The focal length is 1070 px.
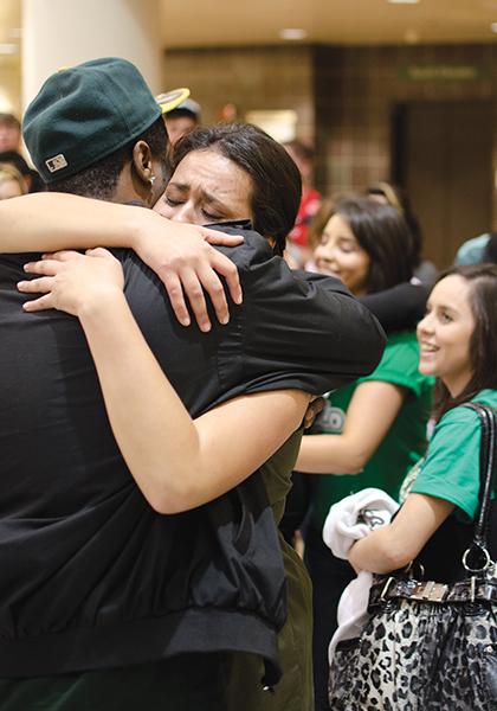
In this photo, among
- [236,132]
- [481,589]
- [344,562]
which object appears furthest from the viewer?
[344,562]

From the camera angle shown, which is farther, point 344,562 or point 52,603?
point 344,562

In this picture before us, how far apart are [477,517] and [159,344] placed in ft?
3.59

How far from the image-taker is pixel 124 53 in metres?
5.23

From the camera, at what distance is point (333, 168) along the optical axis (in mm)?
11961

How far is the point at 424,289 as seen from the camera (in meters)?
3.15

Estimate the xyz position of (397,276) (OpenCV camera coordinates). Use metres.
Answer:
(0.47, -0.25, 3.38)

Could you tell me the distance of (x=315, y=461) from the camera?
2.79 m

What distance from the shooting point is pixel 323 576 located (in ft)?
9.42

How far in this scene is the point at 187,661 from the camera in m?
1.31

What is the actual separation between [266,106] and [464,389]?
31.1ft

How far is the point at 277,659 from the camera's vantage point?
1309 mm

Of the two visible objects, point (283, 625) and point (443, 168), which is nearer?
point (283, 625)

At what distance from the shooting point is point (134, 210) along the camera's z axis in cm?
136

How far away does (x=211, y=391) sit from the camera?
4.27 ft

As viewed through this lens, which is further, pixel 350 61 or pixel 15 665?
pixel 350 61

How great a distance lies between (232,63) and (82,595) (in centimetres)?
1101

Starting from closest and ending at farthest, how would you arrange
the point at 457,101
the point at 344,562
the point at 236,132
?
the point at 236,132 < the point at 344,562 < the point at 457,101

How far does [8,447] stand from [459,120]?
36.6 feet

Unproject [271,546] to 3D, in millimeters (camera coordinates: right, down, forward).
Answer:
(29, 238, 1329)

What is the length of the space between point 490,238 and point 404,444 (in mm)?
1573

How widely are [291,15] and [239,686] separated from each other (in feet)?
31.0

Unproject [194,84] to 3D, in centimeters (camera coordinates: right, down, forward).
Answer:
(-60, -302, 1192)
